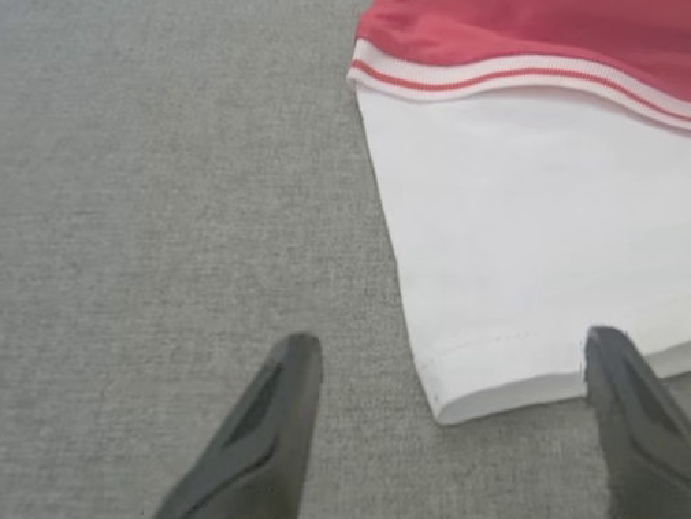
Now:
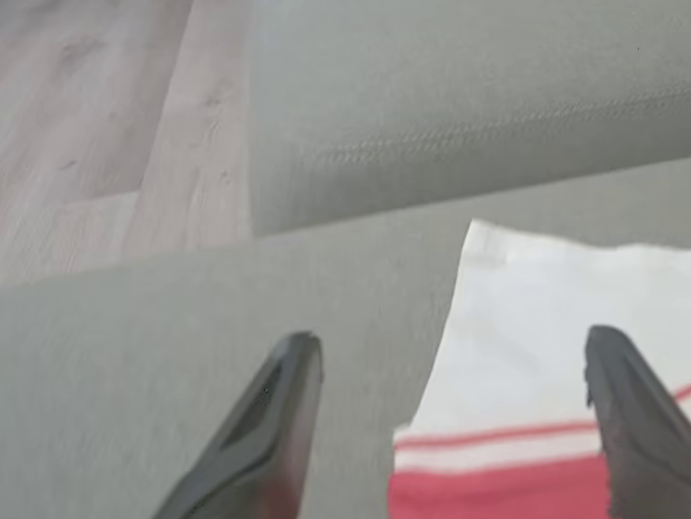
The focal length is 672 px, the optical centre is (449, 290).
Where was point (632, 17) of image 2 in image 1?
out of view
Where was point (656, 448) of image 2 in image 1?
on the gripper
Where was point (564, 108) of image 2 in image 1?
out of view
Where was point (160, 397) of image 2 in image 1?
out of view
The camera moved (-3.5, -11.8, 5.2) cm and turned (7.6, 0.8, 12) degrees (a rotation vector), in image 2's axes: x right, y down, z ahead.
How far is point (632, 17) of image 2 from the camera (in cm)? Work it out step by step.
In image 1: out of view, so can't triangulate
Depth by eye ≈ 55.3 cm
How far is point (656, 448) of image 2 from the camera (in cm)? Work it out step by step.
In image 1: it moves with the camera, so can't triangulate
Depth by eye ≈ 8.0 cm
